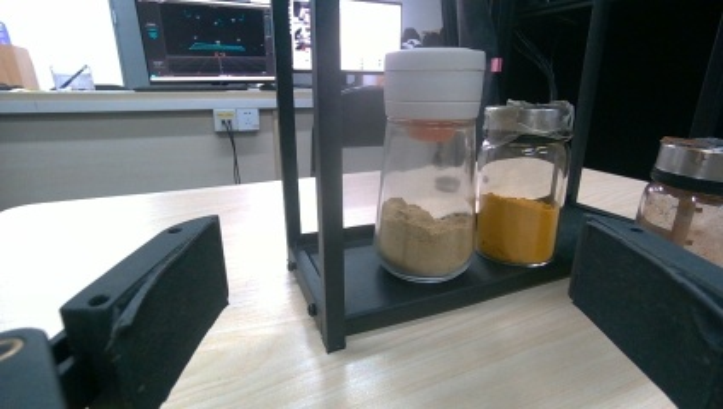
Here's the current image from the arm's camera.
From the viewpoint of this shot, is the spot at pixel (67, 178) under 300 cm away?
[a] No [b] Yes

b

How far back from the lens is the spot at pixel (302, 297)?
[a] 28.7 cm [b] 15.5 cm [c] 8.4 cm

a

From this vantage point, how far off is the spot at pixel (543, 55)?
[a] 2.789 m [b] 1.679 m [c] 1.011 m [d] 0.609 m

b

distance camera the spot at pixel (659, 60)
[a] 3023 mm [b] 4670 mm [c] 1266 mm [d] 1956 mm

c

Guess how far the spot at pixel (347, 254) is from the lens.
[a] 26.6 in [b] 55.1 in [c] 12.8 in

c

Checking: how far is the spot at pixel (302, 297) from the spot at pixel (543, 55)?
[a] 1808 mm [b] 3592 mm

a

